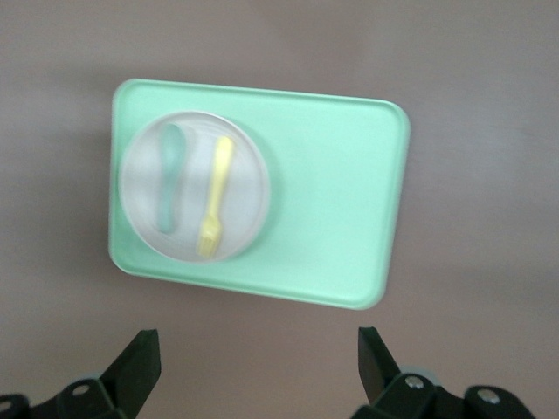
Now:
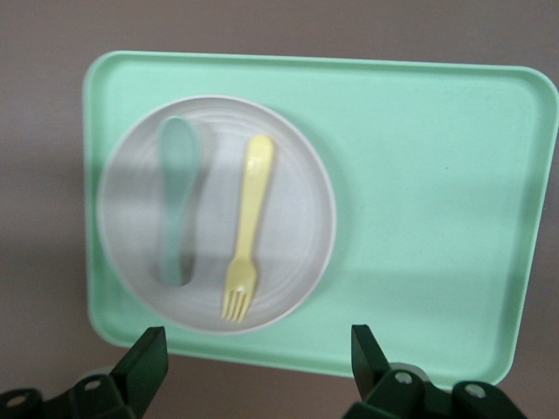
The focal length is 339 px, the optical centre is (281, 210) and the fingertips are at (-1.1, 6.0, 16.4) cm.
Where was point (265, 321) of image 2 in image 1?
[224, 256]
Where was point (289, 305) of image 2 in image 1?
[240, 246]
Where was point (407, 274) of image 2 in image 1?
[317, 228]
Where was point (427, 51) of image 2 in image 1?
[330, 87]
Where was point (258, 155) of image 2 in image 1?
[223, 150]
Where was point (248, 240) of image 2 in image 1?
[215, 204]
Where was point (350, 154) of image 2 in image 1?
[281, 151]
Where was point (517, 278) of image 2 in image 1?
[386, 237]
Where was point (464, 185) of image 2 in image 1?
[352, 173]
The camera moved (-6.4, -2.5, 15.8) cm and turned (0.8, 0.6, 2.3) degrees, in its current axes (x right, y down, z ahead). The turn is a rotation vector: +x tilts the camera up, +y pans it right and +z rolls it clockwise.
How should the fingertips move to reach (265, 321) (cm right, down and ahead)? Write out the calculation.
Match in image 1: (224, 256)
Lens distortion: small
Without the rotation = (224, 256) rotated by (-0.8, -0.6, -2.3) degrees = (222, 263)
Disparity in y = 263 − 321 = -58 px
Pixels from centre = 263 − 210 = 53 px
Depth = (focal length × move down − pixels from centre × move ahead) / disparity = (339 × (-2.5) − 53 × 15.8) / (-58) = (-847.5 − 837.4) / (-58) = -1684.9 / (-58) = 29.1 cm
Right of the camera = (x − centre x) × depth / focal length = (265 − 281) × 29.1 / 339 = -1.4 cm
Down from the camera = (y − centre y) × depth / focal length = (321 − 210) × 29.1 / 339 = 9.5 cm
From the fingertips = (right, down, depth) − fingertips = (-1.4, 9.5, 29.1) − (-1.1, 6.0, 16.4) = (-0.3, 3.5, 12.7) cm
Would the fingertips close on that exact spot? no
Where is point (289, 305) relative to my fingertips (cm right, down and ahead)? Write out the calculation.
Match in image 1: (240, 246)
Lens distortion: small
Without the rotation = (240, 246) rotated by (-0.8, -0.6, -2.3) degrees = (238, 253)
Disparity in y = 253 − 305 = -52 px
Pixels from centre = 253 − 210 = 43 px
Depth = (focal length × move down − pixels from centre × move ahead) / disparity = (339 × (-2.5) − 43 × 15.8) / (-52) = (-847.5 − 679.4) / (-52) = -1526.9 / (-52) = 29.4 cm
Right of the camera = (x − centre x) × depth / focal length = (289 − 281) × 29.4 / 339 = 0.7 cm
Down from the camera = (y − centre y) × depth / focal length = (305 − 210) × 29.4 / 339 = 8.2 cm
From the fingertips = (right, down, depth) − fingertips = (0.7, 8.2, 29.4) − (-1.1, 6.0, 16.4) = (1.8, 2.2, 13.0) cm
Would the fingertips close on that exact spot? no
